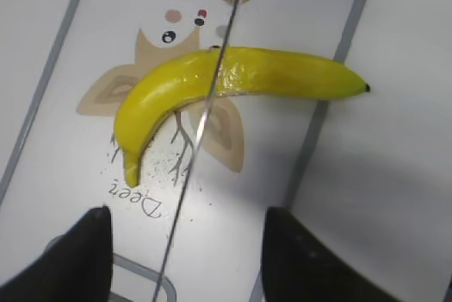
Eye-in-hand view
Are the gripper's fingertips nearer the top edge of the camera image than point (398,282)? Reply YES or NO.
YES
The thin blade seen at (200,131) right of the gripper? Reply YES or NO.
YES
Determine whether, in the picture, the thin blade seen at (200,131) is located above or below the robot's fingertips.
above
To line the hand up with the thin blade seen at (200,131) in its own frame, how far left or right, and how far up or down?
right by 1.3 centimetres, down by 4.5 centimetres
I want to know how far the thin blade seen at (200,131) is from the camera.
32.6 centimetres
